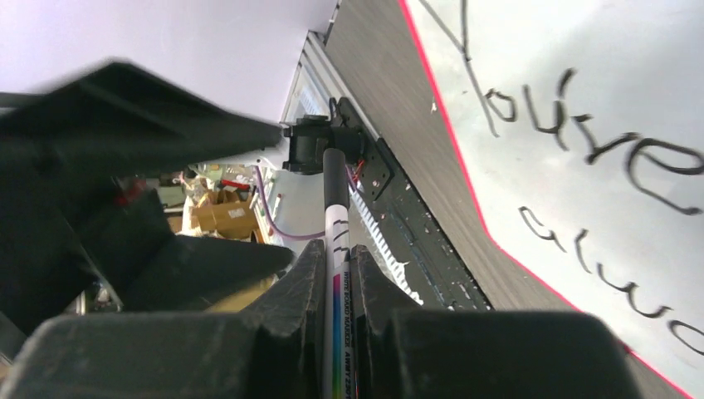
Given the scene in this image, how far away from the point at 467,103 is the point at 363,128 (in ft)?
1.286

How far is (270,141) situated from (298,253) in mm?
748

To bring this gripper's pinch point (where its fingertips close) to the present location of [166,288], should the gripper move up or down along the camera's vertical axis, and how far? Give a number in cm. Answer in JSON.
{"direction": "down", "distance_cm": 2.6}

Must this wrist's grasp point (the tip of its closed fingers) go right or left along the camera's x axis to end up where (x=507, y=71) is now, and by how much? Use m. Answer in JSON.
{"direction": "right", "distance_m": 0.079}

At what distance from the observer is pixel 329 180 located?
0.566 feet

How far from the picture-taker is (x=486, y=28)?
162mm

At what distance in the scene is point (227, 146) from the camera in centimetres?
14.2

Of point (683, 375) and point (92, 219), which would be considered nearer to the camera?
point (92, 219)

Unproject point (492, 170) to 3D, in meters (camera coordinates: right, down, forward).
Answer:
(0.104, -0.024, 0.258)

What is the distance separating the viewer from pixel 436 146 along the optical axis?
1.561ft

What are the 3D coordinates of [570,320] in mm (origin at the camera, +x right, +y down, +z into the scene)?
(21, 11, 34)

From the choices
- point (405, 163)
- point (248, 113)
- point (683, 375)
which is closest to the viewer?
point (683, 375)

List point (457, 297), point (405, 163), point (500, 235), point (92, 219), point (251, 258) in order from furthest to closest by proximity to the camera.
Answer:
point (405, 163), point (457, 297), point (500, 235), point (251, 258), point (92, 219)

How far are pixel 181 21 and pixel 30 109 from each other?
0.635 meters

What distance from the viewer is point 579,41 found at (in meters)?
0.127

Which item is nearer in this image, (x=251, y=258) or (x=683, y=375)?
(x=251, y=258)

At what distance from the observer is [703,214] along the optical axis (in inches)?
5.26

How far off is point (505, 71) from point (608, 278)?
153 millimetres

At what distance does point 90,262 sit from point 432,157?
1.322ft

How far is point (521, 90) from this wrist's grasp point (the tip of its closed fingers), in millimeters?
115

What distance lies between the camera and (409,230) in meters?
0.528

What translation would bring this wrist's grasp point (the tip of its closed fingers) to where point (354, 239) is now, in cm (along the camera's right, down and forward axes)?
(1.6, 4.6, 50.6)

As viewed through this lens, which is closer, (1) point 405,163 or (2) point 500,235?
(2) point 500,235

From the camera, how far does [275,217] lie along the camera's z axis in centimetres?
98.7

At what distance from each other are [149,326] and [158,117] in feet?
0.440

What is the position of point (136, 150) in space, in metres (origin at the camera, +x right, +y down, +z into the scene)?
(-0.076, -0.020, 0.129)

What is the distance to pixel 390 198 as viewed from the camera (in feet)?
1.836
